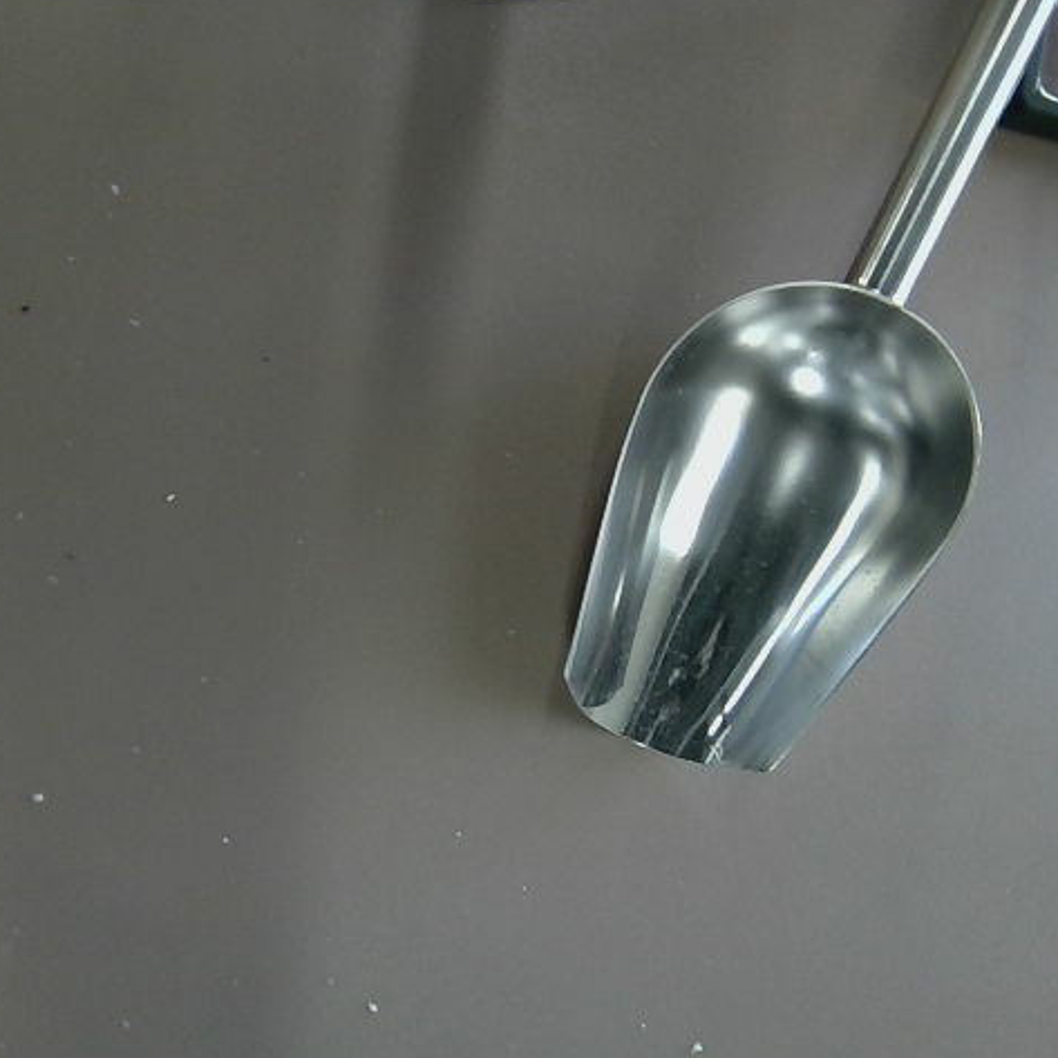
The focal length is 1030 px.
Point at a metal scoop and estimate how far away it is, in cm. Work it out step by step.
Position in the image: (801, 452)
Edge pixels: (702, 318), (976, 409)
Apparent size = √((976 - 702)² + (409 - 318)²) = 289 px
Real size ≈ 8.0 cm
Depth = focal length · real size / apparent size = 1030 · 8.0 / 289 = 28.5 cm
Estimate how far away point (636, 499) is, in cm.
29.6
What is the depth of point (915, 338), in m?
0.28
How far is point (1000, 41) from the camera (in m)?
0.27
